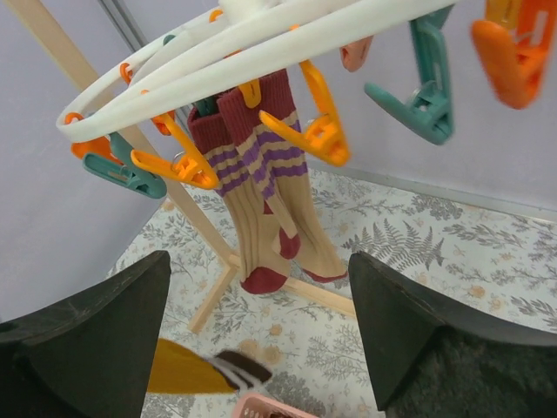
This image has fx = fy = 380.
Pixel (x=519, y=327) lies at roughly 0.078 m from the camera.
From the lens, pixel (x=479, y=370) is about 0.062 m away.
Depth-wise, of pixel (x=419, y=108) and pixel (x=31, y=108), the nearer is pixel (x=419, y=108).
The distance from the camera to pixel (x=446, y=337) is 0.074 m.
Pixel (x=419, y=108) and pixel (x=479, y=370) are 0.125 m apart.
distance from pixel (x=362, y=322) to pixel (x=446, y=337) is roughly 0.060 m
